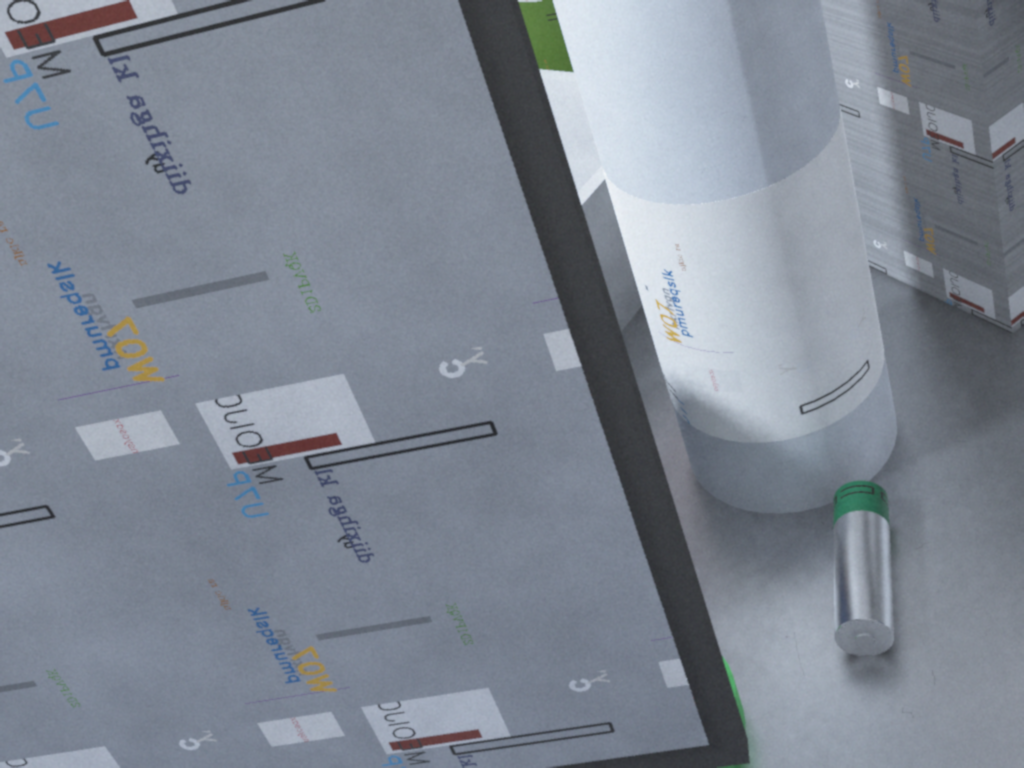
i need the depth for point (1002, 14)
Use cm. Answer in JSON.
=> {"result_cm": 60.2}
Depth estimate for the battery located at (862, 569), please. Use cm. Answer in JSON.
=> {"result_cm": 58.8}
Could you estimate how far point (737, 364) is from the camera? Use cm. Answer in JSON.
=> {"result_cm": 60.0}
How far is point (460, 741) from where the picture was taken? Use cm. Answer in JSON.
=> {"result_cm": 43.1}
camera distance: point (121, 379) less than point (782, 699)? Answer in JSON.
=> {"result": true}
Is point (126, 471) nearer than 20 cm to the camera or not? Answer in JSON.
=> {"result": false}
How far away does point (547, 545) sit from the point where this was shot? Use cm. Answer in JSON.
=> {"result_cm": 38.1}
